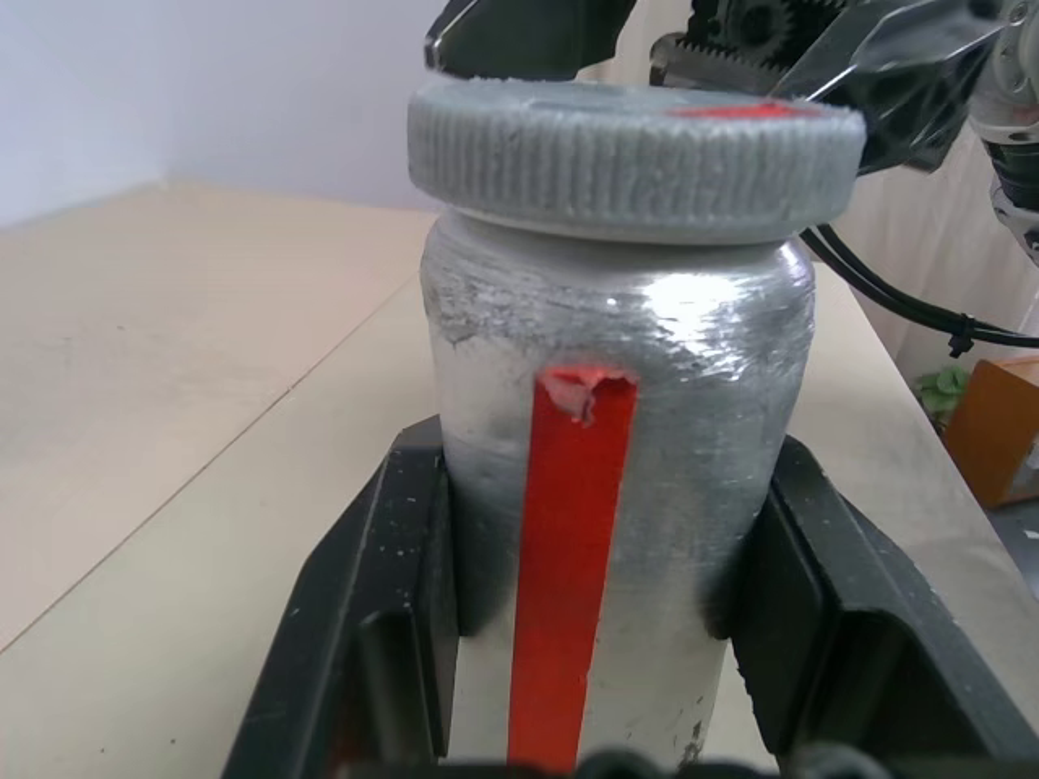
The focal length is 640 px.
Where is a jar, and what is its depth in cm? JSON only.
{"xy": [619, 391], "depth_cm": 5.8}
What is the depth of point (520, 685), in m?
0.074
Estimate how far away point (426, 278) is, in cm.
6.7
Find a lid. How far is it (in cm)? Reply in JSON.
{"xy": [632, 154], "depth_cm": 5.3}
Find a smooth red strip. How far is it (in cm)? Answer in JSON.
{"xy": [565, 601], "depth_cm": 6.8}
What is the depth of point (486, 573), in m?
0.074
